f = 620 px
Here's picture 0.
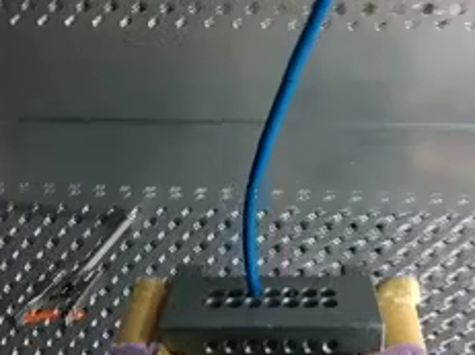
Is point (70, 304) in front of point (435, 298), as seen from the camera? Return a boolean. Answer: True
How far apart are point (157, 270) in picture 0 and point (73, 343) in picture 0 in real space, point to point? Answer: 10.4 cm
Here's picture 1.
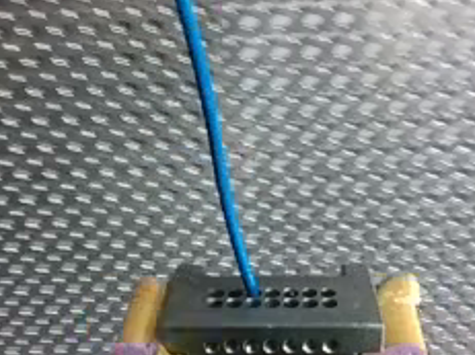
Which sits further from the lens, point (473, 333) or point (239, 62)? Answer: Point (473, 333)
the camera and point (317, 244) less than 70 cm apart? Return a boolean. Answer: True
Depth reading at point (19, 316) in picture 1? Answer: 50.3 cm
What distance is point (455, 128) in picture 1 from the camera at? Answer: 42.4 cm
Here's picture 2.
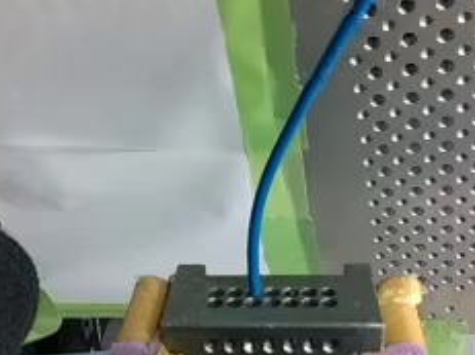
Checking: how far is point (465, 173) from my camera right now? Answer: 40.6 cm
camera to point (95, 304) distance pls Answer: 61.6 cm
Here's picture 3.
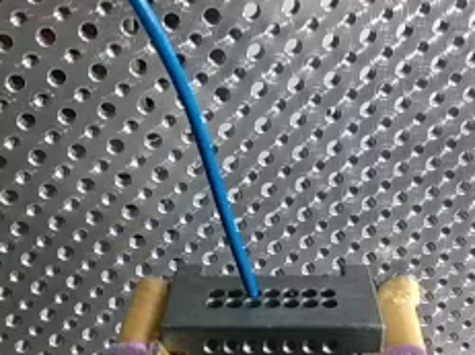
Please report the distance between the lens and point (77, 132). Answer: 32.9 cm
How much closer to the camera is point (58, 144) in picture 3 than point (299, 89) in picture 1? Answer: 8.6 cm
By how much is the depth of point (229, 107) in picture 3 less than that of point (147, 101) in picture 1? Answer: 9.1 cm
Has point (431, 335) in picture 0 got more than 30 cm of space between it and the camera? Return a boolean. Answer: True
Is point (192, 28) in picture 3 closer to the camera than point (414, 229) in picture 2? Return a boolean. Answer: True
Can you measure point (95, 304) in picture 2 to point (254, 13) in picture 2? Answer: 37.3 cm
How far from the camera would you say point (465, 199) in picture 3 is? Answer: 37.9 cm
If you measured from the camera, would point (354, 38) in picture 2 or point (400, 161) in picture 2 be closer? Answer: Point (354, 38) in picture 2
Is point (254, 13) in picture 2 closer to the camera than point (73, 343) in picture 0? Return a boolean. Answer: True
